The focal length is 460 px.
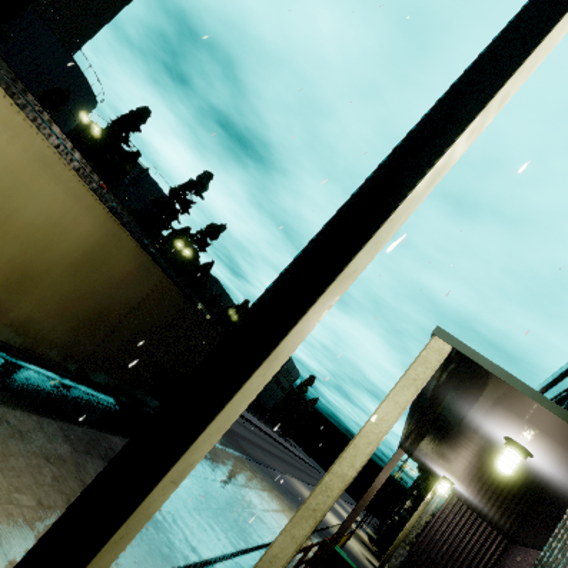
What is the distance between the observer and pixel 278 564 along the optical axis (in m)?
5.43

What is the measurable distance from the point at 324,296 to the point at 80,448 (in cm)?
870

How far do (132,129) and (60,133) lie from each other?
51953 mm

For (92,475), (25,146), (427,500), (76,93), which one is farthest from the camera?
(76,93)

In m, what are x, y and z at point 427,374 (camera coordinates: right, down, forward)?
(1.72, 1.06, 5.99)

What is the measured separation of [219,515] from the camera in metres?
13.1

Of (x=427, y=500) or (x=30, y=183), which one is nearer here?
(x=30, y=183)

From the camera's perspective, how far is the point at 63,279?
6.84 m

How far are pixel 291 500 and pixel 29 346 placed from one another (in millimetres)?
25195

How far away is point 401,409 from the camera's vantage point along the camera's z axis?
19.3 ft

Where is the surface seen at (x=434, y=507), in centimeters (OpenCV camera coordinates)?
(537, 802, 1843)

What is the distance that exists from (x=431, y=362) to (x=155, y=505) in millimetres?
5004

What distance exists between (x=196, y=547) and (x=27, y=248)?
7.08 m

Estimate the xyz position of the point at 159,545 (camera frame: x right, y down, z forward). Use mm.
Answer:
(-2205, 4478, 8276)

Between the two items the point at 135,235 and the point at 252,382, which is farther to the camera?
the point at 135,235

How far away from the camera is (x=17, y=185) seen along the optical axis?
17.3ft

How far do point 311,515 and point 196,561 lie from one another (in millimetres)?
4818

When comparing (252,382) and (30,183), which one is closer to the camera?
(252,382)

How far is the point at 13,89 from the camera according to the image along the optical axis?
4.55 m

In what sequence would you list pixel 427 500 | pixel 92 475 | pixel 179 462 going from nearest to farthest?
pixel 179 462
pixel 92 475
pixel 427 500

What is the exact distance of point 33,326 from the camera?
22.8 feet

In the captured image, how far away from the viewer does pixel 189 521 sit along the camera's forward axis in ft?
34.8

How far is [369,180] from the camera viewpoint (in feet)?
5.91
